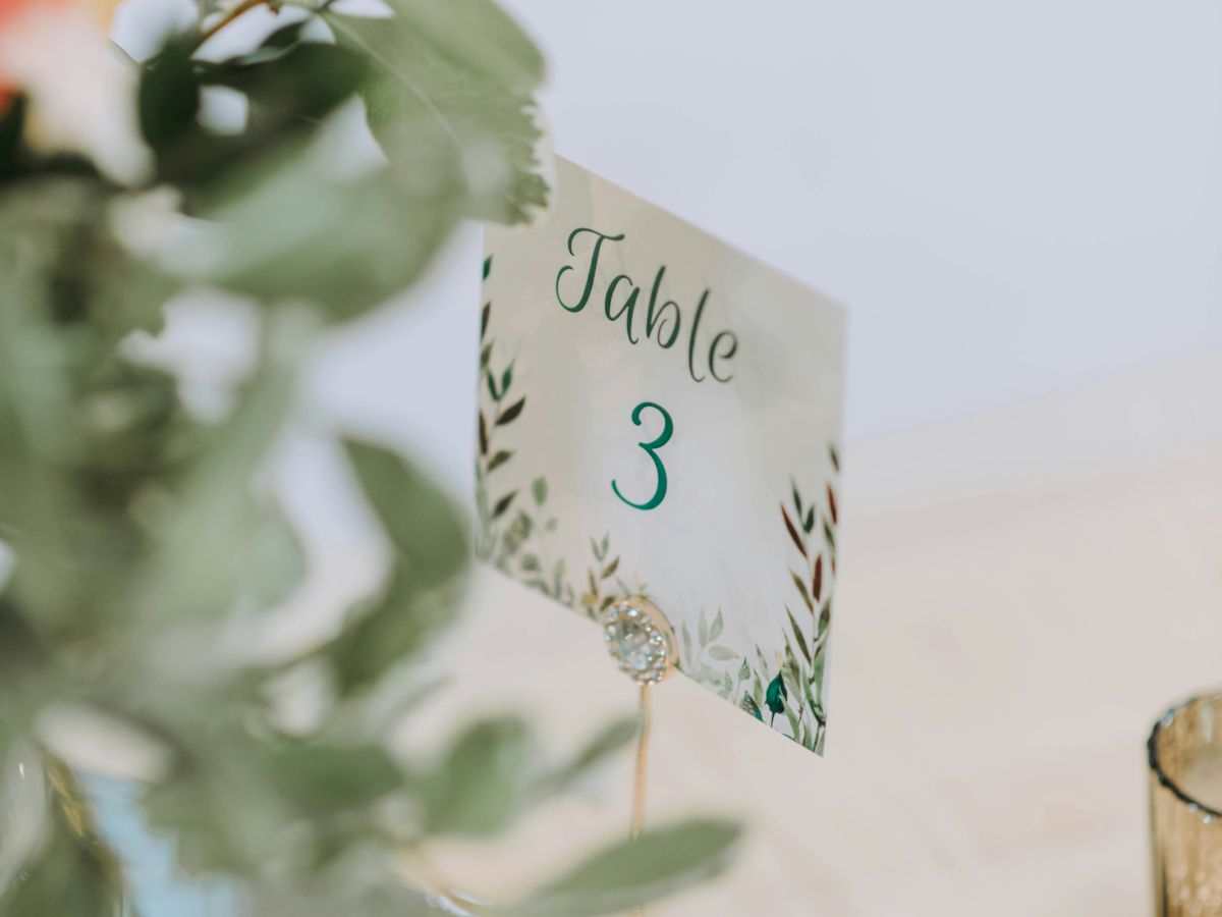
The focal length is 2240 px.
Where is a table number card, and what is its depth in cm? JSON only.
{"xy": [667, 438], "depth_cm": 57.0}
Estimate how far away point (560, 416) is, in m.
0.604
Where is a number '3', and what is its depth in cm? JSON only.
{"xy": [653, 454], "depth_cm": 57.6}
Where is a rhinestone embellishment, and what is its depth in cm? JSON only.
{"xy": [640, 640], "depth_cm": 59.9}
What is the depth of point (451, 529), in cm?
33.9
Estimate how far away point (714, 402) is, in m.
0.557
